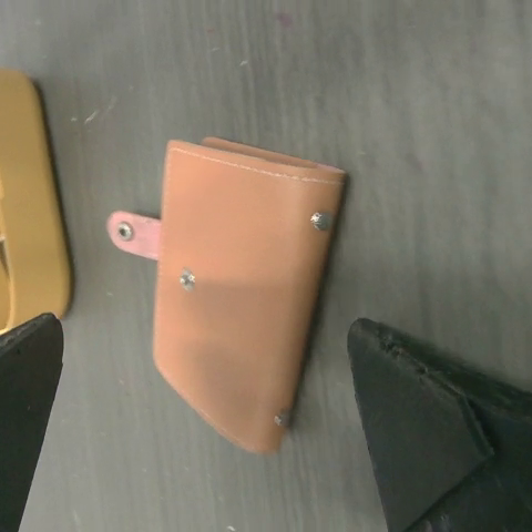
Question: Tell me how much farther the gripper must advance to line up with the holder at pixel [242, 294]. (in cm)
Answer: 1.8 centimetres

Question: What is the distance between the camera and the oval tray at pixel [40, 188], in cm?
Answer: 31.7 centimetres

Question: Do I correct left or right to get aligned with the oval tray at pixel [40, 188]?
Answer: left

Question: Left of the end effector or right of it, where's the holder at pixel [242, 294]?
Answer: right

